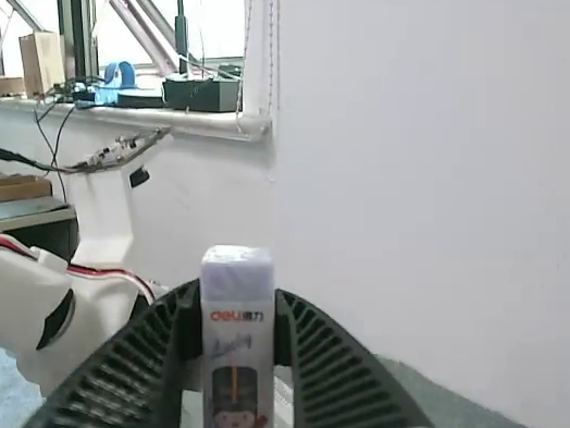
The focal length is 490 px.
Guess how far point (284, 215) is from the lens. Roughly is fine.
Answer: Approx. 71 cm
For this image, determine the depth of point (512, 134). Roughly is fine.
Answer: Approx. 48 cm
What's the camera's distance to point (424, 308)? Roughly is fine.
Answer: Approx. 57 cm
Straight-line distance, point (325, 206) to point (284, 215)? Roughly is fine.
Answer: Approx. 8 cm
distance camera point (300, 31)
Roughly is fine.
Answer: Approx. 64 cm
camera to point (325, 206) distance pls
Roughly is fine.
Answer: Approx. 65 cm
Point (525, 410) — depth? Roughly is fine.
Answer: Approx. 51 cm
